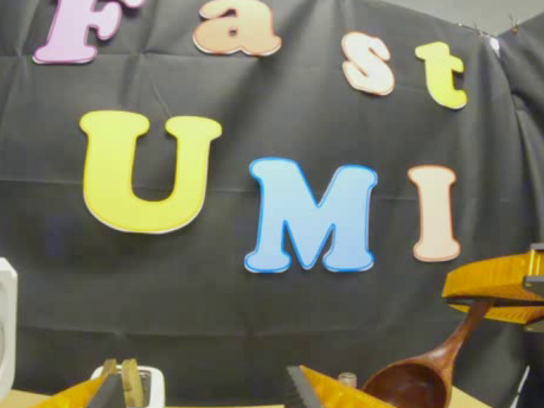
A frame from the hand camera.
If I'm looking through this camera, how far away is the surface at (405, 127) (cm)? 109 cm
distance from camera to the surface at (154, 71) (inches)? 37 in
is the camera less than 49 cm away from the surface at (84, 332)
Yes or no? No
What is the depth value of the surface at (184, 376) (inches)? 34 in
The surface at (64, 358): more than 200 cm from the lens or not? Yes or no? No
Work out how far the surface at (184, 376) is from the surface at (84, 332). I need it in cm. 28 cm
